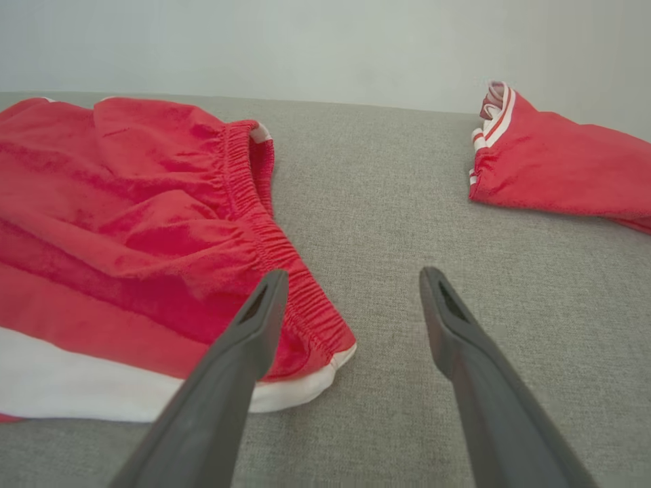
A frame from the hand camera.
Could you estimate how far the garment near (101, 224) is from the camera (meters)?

Close to 0.212 m.

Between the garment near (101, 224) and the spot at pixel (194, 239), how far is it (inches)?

Best guess: 2.9 in.

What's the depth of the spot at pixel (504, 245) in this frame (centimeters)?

Around 20.2 cm.

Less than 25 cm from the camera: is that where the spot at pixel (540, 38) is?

no

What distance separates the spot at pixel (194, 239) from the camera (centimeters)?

17.9 cm from the camera.

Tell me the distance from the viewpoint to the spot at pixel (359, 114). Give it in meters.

Approximately 0.383 m.

